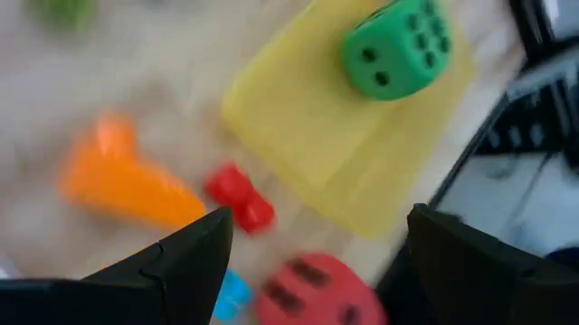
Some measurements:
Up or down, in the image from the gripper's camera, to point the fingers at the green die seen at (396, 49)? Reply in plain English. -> Up in the wrist-cam view.
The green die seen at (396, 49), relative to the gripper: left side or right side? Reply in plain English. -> Right.
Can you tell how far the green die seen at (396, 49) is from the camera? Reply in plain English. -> Close to 26.2 centimeters.
